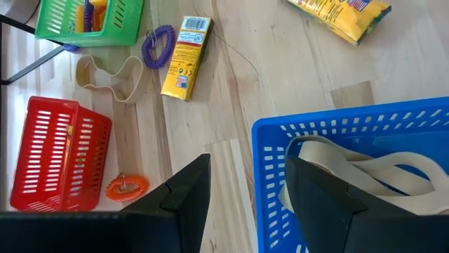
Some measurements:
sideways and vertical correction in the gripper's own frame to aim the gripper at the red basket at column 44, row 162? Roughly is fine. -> 28 cm to the left and 10 cm down
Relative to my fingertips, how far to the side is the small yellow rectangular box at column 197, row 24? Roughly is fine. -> 4 cm to the left
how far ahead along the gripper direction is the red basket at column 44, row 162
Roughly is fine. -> 19 cm
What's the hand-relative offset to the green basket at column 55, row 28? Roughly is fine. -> 27 cm to the left, 8 cm up and 27 cm forward
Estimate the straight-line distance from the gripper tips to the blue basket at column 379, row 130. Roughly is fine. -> 12 cm
